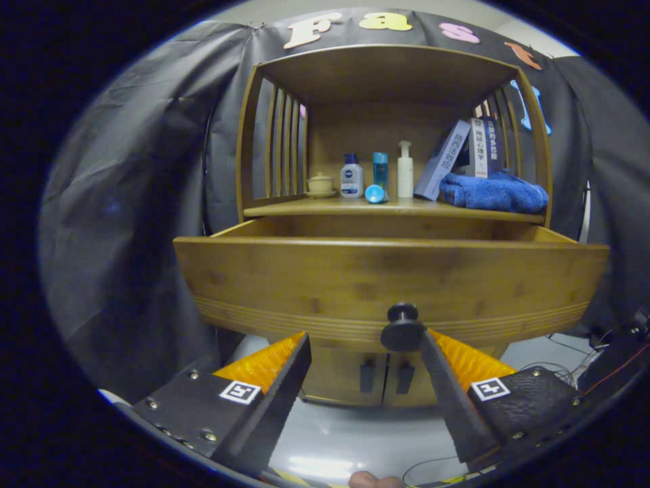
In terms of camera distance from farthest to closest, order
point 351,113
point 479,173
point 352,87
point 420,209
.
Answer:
1. point 351,113
2. point 352,87
3. point 479,173
4. point 420,209

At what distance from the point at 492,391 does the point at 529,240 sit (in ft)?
1.181

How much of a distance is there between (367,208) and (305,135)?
18.13 inches

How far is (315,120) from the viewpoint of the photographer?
623mm

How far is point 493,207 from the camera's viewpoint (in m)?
0.264

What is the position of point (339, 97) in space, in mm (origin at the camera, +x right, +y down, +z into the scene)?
(14, -508, 530)

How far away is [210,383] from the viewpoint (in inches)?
2.65

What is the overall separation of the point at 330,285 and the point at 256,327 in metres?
0.113

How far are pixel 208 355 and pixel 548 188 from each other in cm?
107.3

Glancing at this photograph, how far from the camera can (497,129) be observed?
0.342 metres

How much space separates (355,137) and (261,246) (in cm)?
58.3

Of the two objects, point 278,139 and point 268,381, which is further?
point 278,139

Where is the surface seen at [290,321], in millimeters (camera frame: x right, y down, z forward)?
(-36, 86, 204)

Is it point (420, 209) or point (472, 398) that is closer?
point (472, 398)

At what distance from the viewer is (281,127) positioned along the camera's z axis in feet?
1.513

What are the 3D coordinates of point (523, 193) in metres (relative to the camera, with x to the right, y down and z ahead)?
(0.300, -0.098, 0.232)

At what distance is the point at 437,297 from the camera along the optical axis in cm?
15.8

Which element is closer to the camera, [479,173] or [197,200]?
[479,173]

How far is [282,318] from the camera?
206 millimetres

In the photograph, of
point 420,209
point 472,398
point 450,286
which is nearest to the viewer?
point 472,398

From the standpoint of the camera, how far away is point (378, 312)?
176 millimetres

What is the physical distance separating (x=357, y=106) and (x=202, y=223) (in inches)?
26.96

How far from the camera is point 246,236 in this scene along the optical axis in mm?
345
